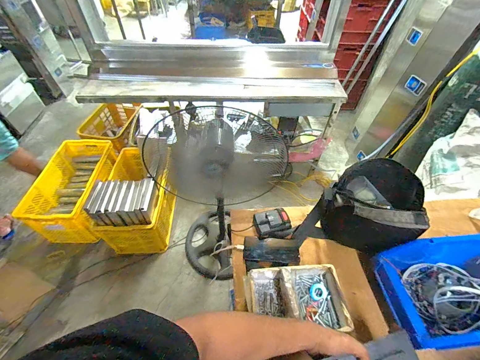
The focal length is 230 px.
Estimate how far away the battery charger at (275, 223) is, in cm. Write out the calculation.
Opposite edges: (252, 223), (291, 223)
Actual size ≈ 12.1 cm
Size in the image = 291 − 252 = 39 px
Distance = focal length × actual size ÷ size in the image = 230 × 12.1 ÷ 39 = 71.4 cm
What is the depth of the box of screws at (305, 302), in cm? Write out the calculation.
Opposite edges: (246, 302), (344, 298)
Actual size ≈ 24.6 cm
Size in the image = √((344 − 246)² + (302 − 298)²) = 98 px
Distance = focal length × actual size ÷ size in the image = 230 × 24.6 ÷ 98 = 57.7 cm
